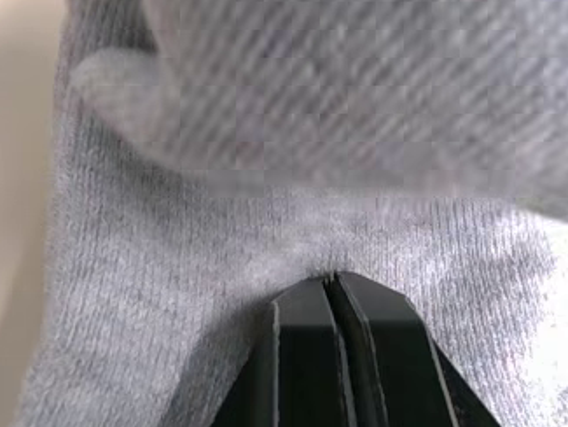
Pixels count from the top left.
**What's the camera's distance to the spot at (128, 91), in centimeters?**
6.6 cm

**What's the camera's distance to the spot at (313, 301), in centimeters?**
8.0 cm

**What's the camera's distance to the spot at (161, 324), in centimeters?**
8.3 cm

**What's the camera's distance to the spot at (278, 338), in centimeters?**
7.1 cm

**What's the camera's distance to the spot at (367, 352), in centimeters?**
6.9 cm

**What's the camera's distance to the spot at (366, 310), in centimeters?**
7.6 cm

